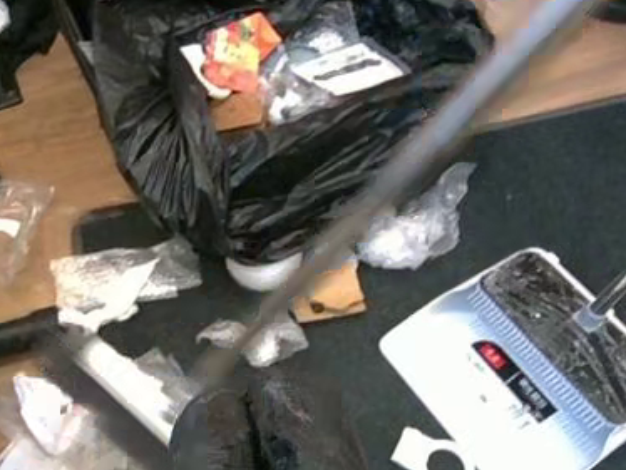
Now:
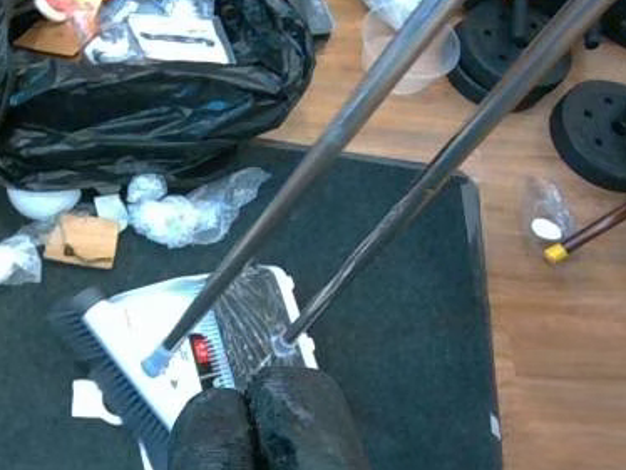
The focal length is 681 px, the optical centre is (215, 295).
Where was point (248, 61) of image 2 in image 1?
[426, 63]
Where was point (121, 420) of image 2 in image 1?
[449, 453]
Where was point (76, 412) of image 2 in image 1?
[403, 460]
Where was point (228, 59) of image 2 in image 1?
[402, 70]
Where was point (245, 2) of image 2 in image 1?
[397, 11]
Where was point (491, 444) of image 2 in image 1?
out of view
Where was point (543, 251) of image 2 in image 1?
out of view
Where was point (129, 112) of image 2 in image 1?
[335, 154]
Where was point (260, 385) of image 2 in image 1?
on the gripper
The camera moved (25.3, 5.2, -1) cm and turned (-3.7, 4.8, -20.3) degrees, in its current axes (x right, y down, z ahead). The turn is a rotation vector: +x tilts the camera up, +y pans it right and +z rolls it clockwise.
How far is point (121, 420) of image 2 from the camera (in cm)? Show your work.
In image 1: (449, 453)
Lens distortion: small
With the camera's turn undone = (449, 453) rotated by (3.7, -4.8, 20.3) degrees = (326, 464)
Disparity in x = 326 - 121 = 205 px
Pixels from centre = 326 - 215 = 111 px
Depth = (focal length * move right - pixels from centre * move ahead) / disparity = (681 * 25.3 - 111 * (-1)) / 205 = (17229.3 - (-111)) / 205 = 17340.3 / 205 = 84.6 cm
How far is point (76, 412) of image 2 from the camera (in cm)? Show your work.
In image 1: (403, 460)
Lens distortion: small
With the camera's turn undone = (403, 460) rotated by (3.7, -4.8, 20.3) degrees = (283, 456)
Disparity in x = 283 - 76 = 207 px
Pixels from centre = 283 - 215 = 68 px
Depth = (focal length * move right - pixels from centre * move ahead) / disparity = (681 * 25.3 - 68 * (-1)) / 207 = (17229.3 - (-68)) / 207 = 17297.3 / 207 = 83.6 cm
